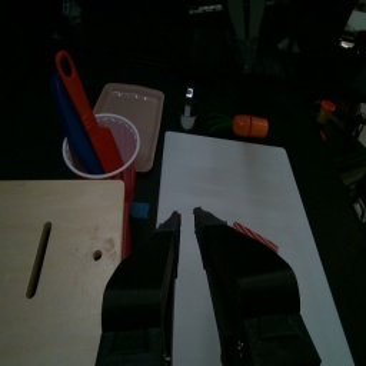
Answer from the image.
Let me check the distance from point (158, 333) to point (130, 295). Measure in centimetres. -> Point (130, 295) lies at a distance from point (158, 333) of about 1.2 cm.
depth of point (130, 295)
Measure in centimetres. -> Looking through the camera, point (130, 295) is about 7.1 cm away.
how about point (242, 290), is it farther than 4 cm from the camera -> Yes.
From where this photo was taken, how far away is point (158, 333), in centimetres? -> The distance from the camera to point (158, 333) is 6.9 cm.
